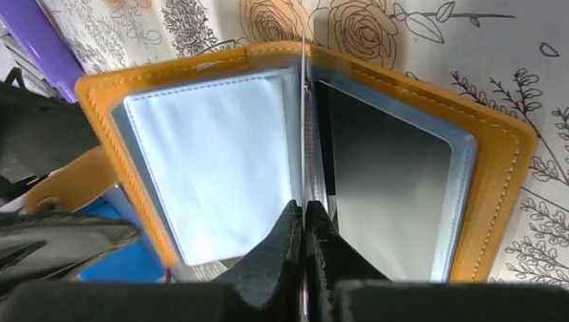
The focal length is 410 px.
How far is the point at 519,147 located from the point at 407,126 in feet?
0.103

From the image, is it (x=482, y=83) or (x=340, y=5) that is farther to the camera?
(x=340, y=5)

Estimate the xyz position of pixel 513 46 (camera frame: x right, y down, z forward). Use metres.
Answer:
(0.052, -0.026, 0.091)

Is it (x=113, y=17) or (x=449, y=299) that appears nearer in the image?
(x=449, y=299)

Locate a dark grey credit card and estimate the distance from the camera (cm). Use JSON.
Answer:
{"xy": [385, 180], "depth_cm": 13.9}

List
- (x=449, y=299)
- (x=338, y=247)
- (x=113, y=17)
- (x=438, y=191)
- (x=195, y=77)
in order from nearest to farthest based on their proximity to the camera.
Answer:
(x=449, y=299) < (x=338, y=247) < (x=438, y=191) < (x=195, y=77) < (x=113, y=17)

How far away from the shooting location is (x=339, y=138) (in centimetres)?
14.6

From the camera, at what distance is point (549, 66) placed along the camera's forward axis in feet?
0.287

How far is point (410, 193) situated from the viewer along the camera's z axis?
132mm

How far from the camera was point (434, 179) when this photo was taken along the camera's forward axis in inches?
4.81

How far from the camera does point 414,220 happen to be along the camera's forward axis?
13.7 centimetres

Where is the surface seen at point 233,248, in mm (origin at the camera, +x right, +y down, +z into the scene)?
(-22, 38, 182)

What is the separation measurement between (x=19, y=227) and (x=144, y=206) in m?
0.044

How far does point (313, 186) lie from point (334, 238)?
0.057m

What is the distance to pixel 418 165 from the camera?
0.125m

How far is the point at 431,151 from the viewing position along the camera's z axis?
0.390 feet

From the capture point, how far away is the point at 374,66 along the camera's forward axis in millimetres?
126

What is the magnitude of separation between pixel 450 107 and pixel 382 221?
2.14 inches
